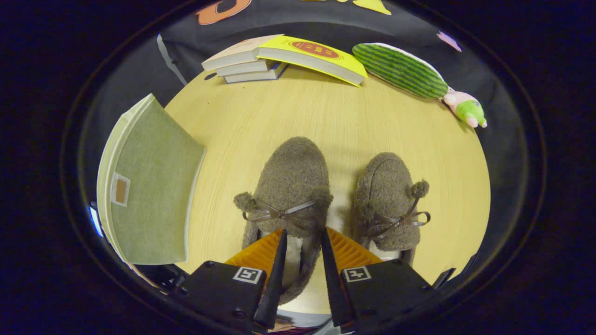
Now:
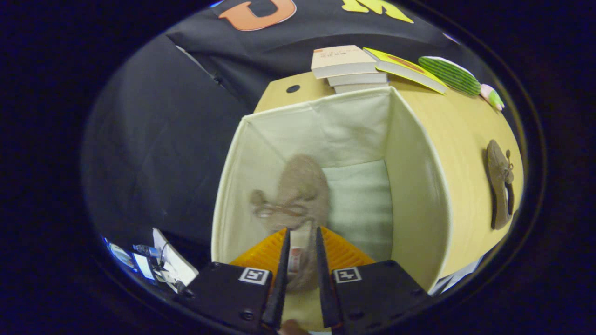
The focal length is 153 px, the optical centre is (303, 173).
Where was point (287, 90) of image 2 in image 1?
[205, 78]
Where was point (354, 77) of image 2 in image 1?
[236, 67]
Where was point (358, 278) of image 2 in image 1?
on the gripper
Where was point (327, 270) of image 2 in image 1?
on the gripper
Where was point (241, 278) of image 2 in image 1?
on the gripper
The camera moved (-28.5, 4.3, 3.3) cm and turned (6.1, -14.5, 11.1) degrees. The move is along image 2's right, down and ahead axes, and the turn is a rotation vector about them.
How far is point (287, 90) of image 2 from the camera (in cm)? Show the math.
Same point in image 1: (205, 78)
Lens distortion: too large to triangulate
Depth ≈ 49.8 cm
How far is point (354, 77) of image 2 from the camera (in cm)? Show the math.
Same point in image 1: (236, 67)
Lens distortion: too large to triangulate
Depth ≈ 31.2 cm
